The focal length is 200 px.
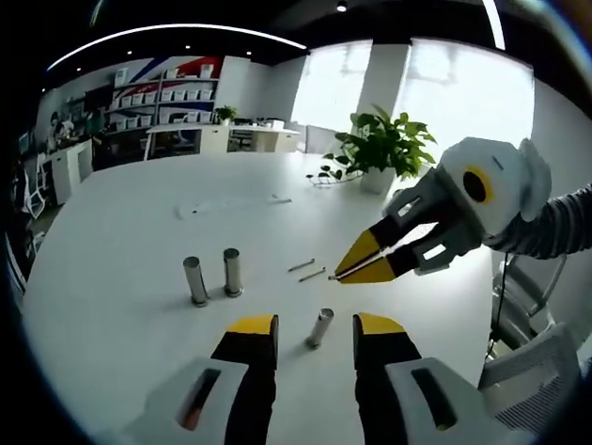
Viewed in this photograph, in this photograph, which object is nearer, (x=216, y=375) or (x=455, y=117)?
(x=216, y=375)

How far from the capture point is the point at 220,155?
883mm

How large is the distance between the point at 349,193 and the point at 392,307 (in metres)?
0.495

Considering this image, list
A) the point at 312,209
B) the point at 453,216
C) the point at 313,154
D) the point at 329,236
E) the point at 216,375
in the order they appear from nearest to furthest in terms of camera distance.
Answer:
the point at 216,375, the point at 453,216, the point at 329,236, the point at 312,209, the point at 313,154

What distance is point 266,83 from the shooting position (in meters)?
4.451

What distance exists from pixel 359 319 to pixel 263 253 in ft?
0.814

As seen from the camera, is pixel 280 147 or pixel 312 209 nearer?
pixel 312 209

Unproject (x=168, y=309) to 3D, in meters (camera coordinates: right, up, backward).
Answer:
(-0.161, -0.104, -0.194)

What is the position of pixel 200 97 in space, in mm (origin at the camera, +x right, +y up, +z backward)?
(-2346, 2993, -3703)

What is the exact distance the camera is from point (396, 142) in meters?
0.630

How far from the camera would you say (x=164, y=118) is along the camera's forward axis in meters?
3.463

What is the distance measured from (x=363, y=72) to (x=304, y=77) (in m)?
1.524

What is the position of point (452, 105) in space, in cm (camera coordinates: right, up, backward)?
(182.2, 143.4, -151.8)

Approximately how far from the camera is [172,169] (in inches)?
24.67

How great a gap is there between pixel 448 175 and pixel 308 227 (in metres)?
0.329

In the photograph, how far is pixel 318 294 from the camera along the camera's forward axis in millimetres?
267

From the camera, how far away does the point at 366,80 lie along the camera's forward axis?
2266mm

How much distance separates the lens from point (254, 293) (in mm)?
251

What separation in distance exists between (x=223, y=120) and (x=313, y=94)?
1.866 m

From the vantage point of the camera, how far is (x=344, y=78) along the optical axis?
2.731 meters

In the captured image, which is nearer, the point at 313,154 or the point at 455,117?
the point at 313,154

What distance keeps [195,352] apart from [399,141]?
807 millimetres

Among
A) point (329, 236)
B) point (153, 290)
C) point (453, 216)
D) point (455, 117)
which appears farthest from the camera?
point (455, 117)
